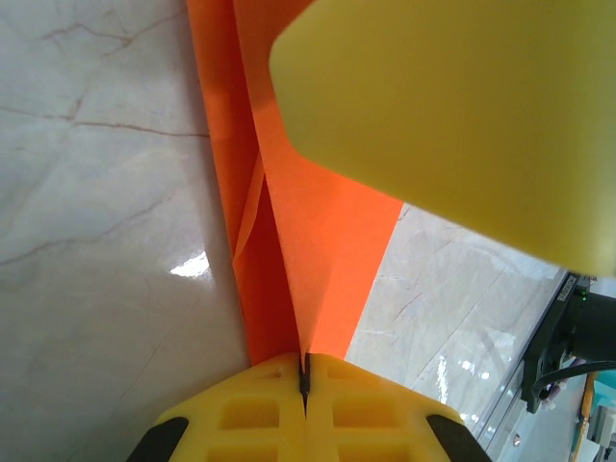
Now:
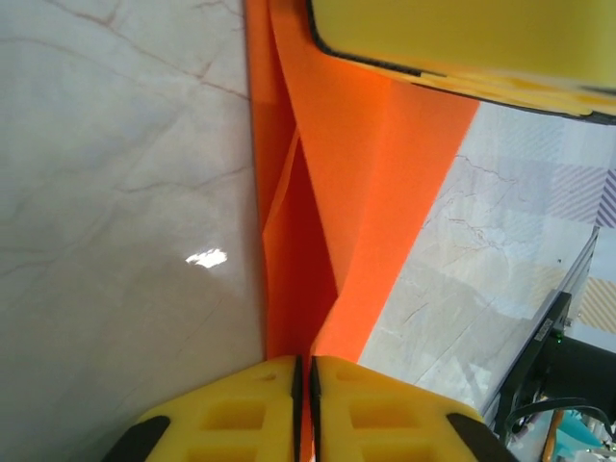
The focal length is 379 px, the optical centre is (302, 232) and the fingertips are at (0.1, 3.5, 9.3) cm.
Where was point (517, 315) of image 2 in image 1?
[536, 275]
